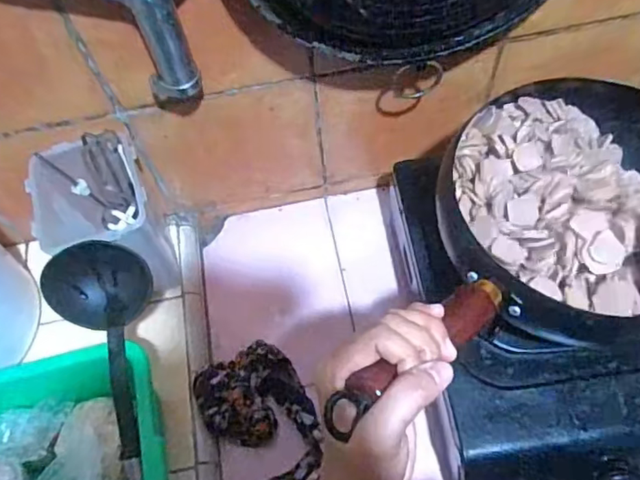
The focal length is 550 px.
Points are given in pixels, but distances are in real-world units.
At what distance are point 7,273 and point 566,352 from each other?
2.041 feet

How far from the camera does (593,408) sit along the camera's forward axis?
50.2 cm

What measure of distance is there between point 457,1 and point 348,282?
0.363 m

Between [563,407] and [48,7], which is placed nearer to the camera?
[48,7]

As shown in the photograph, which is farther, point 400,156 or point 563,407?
point 400,156

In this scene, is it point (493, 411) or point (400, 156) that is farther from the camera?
point (400, 156)

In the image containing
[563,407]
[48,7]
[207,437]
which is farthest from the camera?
[207,437]

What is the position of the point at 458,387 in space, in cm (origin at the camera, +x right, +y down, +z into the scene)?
(13.0, 13.9, 51.2)

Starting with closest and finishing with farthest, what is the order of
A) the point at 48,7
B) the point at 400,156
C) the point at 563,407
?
the point at 48,7
the point at 563,407
the point at 400,156

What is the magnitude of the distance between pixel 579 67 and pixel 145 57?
18.75 inches

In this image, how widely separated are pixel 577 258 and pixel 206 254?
47.0 centimetres

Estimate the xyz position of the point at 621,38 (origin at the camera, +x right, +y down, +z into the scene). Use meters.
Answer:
(0.329, -0.219, 0.595)

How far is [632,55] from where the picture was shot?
0.613 metres

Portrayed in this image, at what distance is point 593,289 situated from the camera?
43.1cm

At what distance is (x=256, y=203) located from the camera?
0.747 m

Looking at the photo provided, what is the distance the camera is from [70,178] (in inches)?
23.51

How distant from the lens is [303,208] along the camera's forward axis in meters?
0.764

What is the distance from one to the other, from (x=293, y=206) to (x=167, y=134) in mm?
224

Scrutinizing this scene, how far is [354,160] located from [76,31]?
0.360 meters

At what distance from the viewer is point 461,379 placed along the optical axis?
1.680ft

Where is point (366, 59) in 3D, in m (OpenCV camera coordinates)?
(0.042, -0.163, 0.491)

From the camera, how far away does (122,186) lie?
594 mm

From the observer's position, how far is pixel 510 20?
51.8cm
